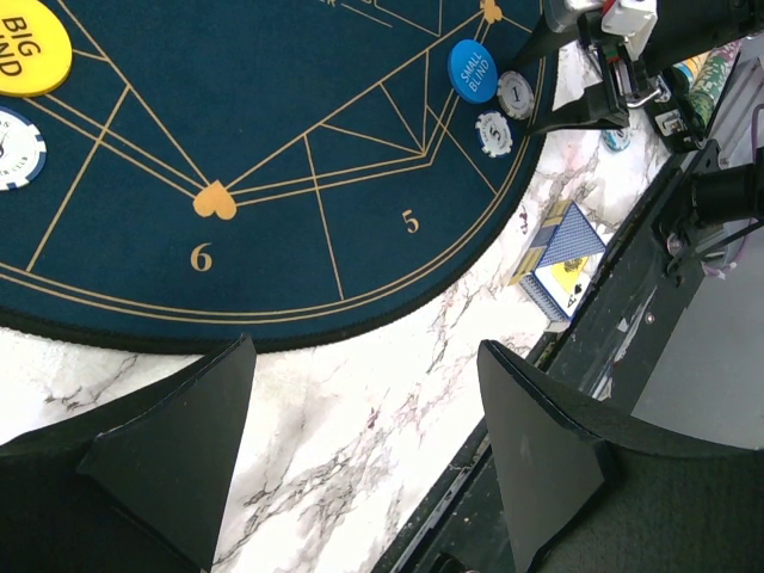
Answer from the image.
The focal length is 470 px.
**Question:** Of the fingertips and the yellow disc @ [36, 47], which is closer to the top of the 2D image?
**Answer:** the yellow disc @ [36, 47]

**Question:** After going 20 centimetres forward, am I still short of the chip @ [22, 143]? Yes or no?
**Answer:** no

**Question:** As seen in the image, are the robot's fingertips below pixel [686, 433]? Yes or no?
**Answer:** no

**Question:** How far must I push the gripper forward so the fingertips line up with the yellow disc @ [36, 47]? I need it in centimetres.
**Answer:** 15.3

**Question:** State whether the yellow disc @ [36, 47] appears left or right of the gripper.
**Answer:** left

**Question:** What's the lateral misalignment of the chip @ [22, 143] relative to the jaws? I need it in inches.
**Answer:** 6.5 to the left

